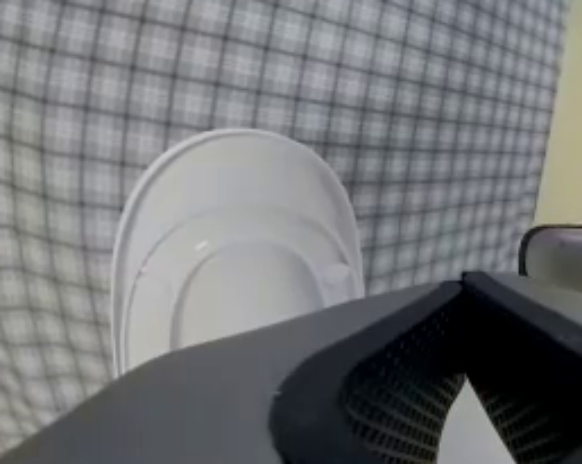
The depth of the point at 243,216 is 46.7 centimeters.
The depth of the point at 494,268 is 107.6 centimeters.
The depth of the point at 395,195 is 79.6 centimeters.
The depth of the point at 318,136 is 67.7 centimeters.
